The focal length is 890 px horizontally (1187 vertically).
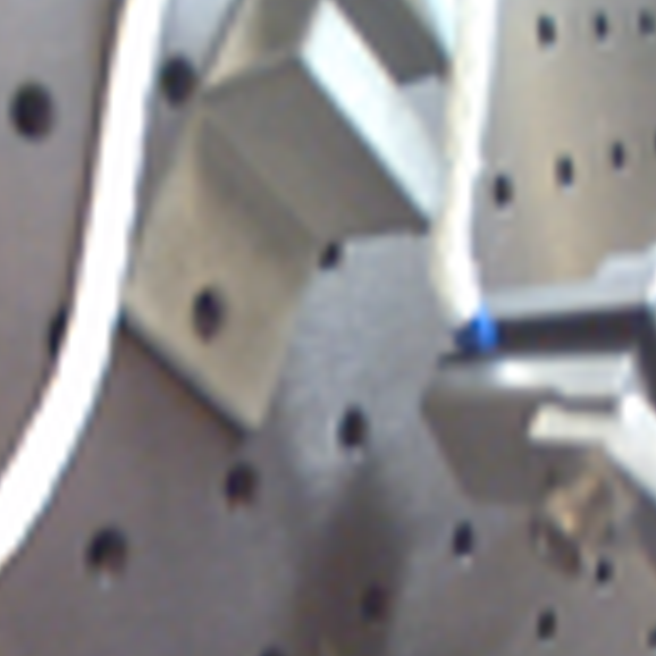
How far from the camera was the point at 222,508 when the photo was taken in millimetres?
137

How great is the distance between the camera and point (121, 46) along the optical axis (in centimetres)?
12.1

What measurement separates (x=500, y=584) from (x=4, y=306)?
11.3 centimetres

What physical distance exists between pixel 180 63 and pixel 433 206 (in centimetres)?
4.3

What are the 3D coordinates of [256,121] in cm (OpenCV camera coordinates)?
(-1.0, -2.3, 12.8)

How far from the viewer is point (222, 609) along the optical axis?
0.137 m

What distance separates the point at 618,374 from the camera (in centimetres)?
10.7

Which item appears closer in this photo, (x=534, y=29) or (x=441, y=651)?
(x=441, y=651)

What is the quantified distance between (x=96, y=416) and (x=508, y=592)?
99 millimetres

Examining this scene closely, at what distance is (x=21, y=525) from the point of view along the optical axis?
4.35 inches

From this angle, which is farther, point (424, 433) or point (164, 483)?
point (424, 433)

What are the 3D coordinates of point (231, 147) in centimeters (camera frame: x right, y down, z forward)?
(-1.5, -2.1, 13.5)

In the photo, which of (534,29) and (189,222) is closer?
(189,222)

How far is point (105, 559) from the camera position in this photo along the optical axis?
0.436 feet

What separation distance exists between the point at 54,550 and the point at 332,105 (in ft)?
0.198

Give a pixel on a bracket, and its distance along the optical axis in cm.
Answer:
(298, 147), 12.8 cm

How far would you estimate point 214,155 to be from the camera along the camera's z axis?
0.133 meters

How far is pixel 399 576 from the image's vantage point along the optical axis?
0.532 feet

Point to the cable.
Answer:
(88, 399)
